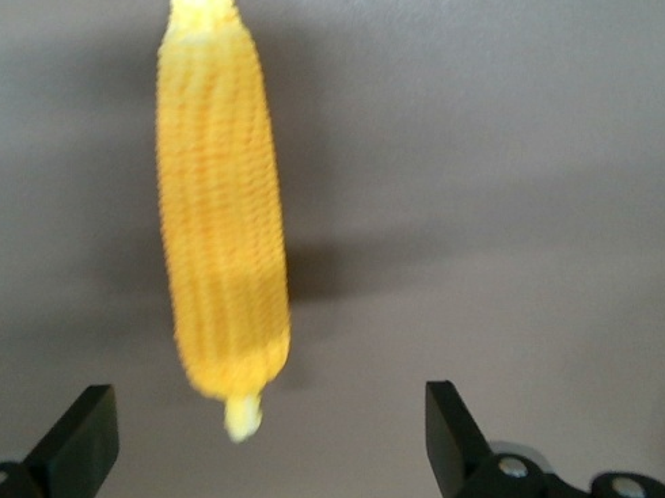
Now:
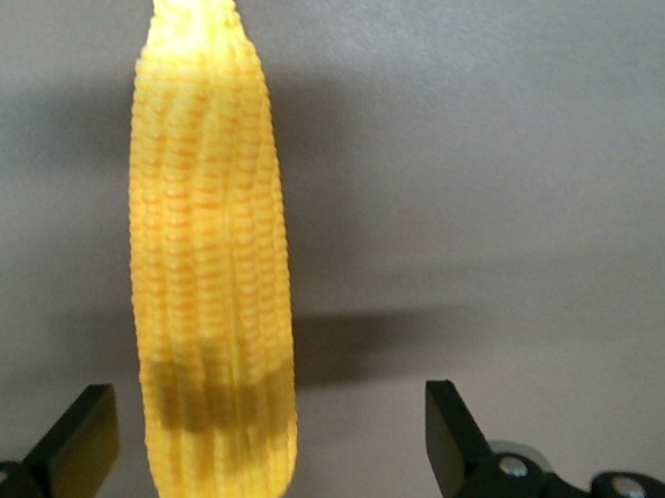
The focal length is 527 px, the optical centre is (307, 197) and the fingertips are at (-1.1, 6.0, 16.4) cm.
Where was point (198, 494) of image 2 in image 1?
[216, 369]
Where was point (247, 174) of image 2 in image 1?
[246, 132]
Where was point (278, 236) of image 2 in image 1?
[271, 178]
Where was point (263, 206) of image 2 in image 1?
[259, 156]
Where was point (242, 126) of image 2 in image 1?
[241, 96]
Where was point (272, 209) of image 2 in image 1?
[266, 157]
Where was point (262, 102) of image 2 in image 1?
[256, 77]
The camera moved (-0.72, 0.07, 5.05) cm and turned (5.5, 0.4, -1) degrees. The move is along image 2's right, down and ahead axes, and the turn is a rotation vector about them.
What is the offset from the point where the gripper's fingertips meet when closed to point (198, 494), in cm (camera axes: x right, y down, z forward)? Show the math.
Same point in image 1: (216, 369)
Lens distortion: small
Without the rotation = (216, 369) rotated by (-5.5, -0.4, 1) degrees = (205, 425)
Disparity in y = 425 - 494 = -69 px
Pixels from centre = 425 - 197 = 228 px
Depth = (focal length * move down - pixels from centre * move ahead) / disparity = (527 * 0.07 - 228 * 5.05) / (-69) = (36.89 - 1151.4) / (-69) = -1114.51 / (-69) = 16.2 cm
Right of the camera = (x - centre x) * depth / focal length = (198 - 307) * 16.2 / 527 = -3.4 cm
Down from the camera = (y - centre y) * depth / focal length = (494 - 197) * 16.2 / 527 = 9.1 cm
From the fingertips = (right, down, depth) - fingertips = (-3.4, 9.1, 16.2) - (-1.1, 6.0, 16.4) = (-2.3, 3.1, -0.2) cm
If I closed now, would that point be between the fingertips? no
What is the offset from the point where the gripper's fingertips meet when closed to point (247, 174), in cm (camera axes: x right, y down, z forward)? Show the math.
Same point in image 1: (246, 132)
Lens distortion: small
Without the rotation = (246, 132) rotated by (-5.5, -0.4, 1) degrees = (243, 182)
Disparity in y = 182 - 174 = 8 px, too small to triangulate
Estimated depth ≈ 14.7 cm
Right of the camera = (x - centre x) * depth / focal length = (247 - 307) * 14.7 / 527 = -1.7 cm
Down from the camera = (y - centre y) * depth / focal length = (174 - 197) * 14.7 / 527 = -0.6 cm
From the fingertips = (right, down, depth) - fingertips = (-1.7, -0.6, 14.7) - (-1.1, 6.0, 16.4) = (-0.6, -6.6, -1.7) cm
If I closed now, would that point be between the fingertips? no
